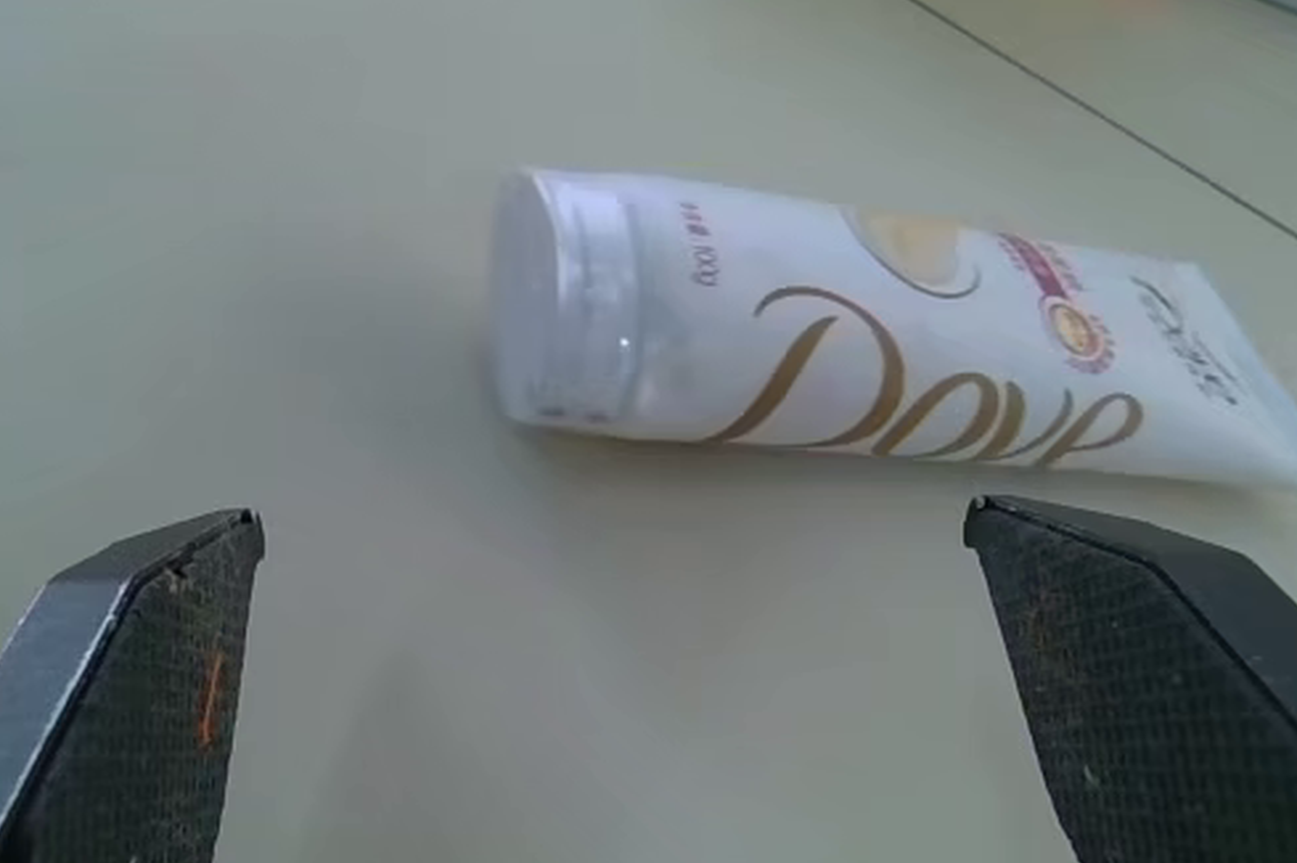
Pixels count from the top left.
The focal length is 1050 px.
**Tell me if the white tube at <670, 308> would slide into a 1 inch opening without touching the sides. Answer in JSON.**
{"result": false}

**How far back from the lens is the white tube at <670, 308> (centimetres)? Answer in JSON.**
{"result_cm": 14.3}

